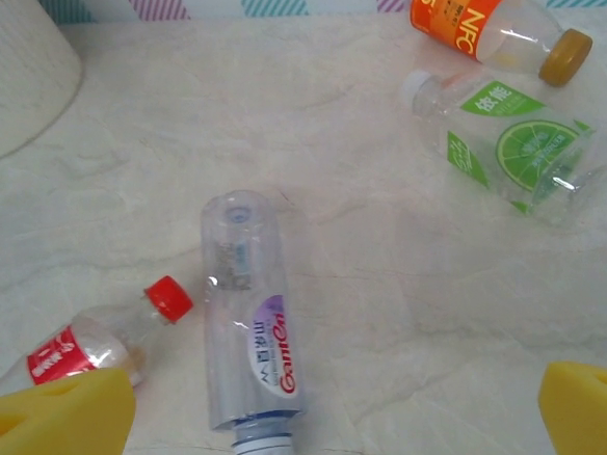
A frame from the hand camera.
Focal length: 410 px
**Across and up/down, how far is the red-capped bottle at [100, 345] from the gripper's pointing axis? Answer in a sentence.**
The alignment correction needed for the red-capped bottle at [100, 345] in the end effector's frame is 14.4 cm to the left and 10.3 cm down.

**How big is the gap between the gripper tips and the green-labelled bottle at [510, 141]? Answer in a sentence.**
Measured from the fingertips, the green-labelled bottle at [510, 141] is 22.2 cm away.

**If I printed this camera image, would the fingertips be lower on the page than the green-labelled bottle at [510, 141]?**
Yes.

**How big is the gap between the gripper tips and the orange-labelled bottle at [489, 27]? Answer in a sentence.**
Measured from the fingertips, the orange-labelled bottle at [489, 27] is 34.2 cm away.

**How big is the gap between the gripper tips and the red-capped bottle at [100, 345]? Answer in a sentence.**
Measured from the fingertips, the red-capped bottle at [100, 345] is 21.8 cm away.

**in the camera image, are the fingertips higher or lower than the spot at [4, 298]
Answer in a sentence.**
The fingertips are lower in the camera image.

